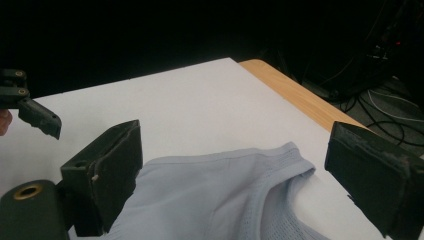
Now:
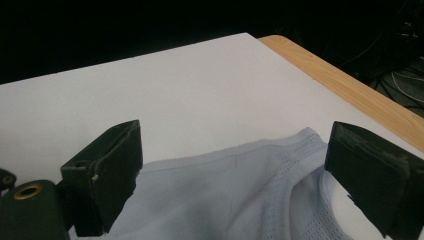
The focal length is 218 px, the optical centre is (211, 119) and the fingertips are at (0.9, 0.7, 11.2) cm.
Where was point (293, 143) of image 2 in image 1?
[277, 154]
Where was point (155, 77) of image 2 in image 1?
[150, 97]
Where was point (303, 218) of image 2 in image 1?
[271, 213]
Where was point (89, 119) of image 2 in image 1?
[92, 133]
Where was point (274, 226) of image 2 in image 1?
[251, 215]
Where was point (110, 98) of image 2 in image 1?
[110, 115]
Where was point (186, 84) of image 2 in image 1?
[177, 103]
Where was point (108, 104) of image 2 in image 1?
[109, 120]
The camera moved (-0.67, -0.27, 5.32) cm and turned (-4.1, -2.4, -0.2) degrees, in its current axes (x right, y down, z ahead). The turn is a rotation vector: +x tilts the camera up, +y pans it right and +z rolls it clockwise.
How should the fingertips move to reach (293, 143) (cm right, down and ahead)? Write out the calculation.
Match in image 1: (277, 154)
Lens distortion: small
Without the rotation = (277, 154) rotated by (4.1, 2.4, 0.2) degrees = (286, 139)
Shift in x = 286 - 293 = -7 px, too small to triangulate
Estimated depth: about 25.9 cm
Right of the camera = (x - centre x) * depth / focal length = (293 - 211) * 25.9 / 218 = 9.7 cm
Down from the camera = (y - centre y) * depth / focal length = (143 - 119) * 25.9 / 218 = 2.9 cm
From the fingertips = (right, down, depth) - fingertips = (9.7, 2.9, 25.9) - (0.9, 0.7, 11.2) = (8.8, 2.2, 14.7) cm
Would closing now pinch that exact spot? no
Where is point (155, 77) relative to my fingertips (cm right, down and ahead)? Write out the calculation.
Match in image 1: (150, 97)
Lens distortion: small
Without the rotation = (150, 97) rotated by (4.1, 2.4, 0.2) degrees = (159, 81)
Shift in x = 159 - 155 = 4 px, too small to triangulate
Estimated depth: about 35.1 cm
Right of the camera = (x - centre x) * depth / focal length = (155 - 211) * 35.1 / 218 = -9.0 cm
Down from the camera = (y - centre y) * depth / focal length = (77 - 119) * 35.1 / 218 = -6.8 cm
From the fingertips = (right, down, depth) - fingertips = (-9.0, -6.8, 35.1) - (0.9, 0.7, 11.2) = (-9.9, -7.5, 23.9) cm
Would closing now pinch that exact spot? no
